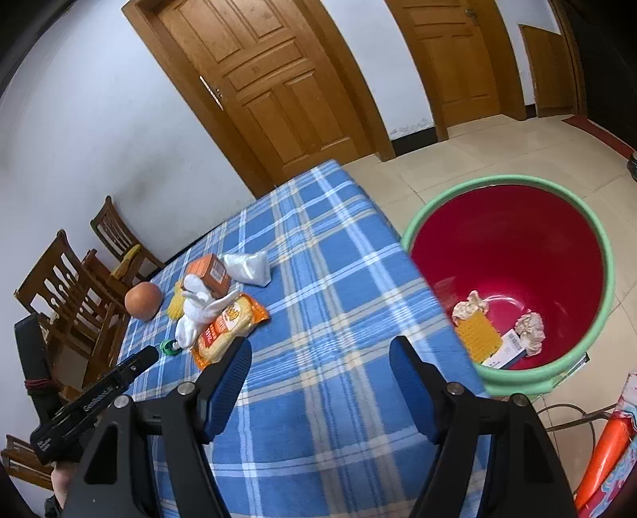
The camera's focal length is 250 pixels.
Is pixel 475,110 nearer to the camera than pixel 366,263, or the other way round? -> Pixel 366,263
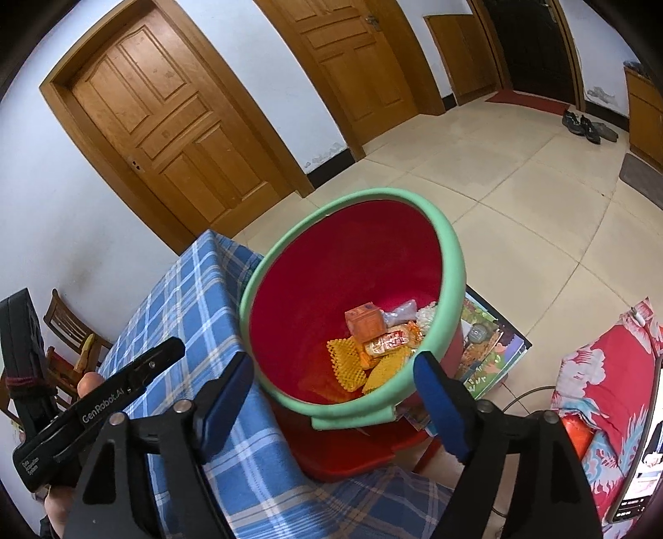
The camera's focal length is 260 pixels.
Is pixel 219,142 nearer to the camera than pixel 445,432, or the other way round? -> Pixel 445,432
